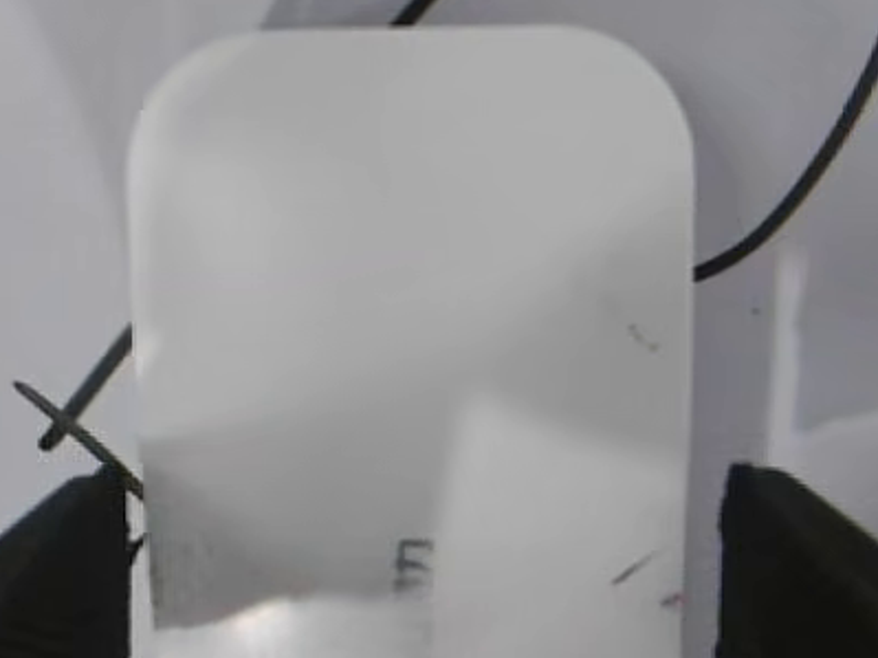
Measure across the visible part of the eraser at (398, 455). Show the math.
Real span ≈ 5.9 cm
Endpoints: (139, 455), (687, 455)
Apparent span = 687 − 139 = 548 px
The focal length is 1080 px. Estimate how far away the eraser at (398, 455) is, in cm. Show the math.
Distance = focal length × real span ÷ apparent span = 1080 × 5.9 ÷ 548 = 11.6 cm
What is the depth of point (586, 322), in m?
0.114
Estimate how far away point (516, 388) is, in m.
0.115
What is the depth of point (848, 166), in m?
0.141
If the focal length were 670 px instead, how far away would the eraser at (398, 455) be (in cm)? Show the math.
Distance = focal length × real span ÷ apparent span = 670 × 5.9 ÷ 548 = 7.2 cm
